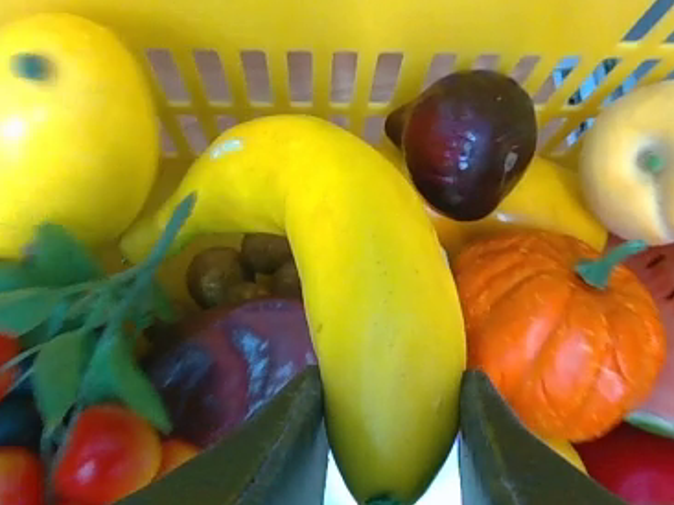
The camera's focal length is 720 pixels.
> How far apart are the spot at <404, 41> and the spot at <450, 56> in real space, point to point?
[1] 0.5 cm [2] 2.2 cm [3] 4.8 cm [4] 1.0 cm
2
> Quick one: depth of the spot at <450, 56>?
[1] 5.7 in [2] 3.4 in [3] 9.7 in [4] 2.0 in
3
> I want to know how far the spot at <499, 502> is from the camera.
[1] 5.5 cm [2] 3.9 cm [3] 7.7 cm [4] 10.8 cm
3
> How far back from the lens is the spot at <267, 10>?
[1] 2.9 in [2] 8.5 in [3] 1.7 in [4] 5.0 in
2
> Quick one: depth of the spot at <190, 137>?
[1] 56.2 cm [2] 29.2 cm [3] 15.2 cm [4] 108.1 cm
2
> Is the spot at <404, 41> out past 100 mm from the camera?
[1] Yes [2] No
1
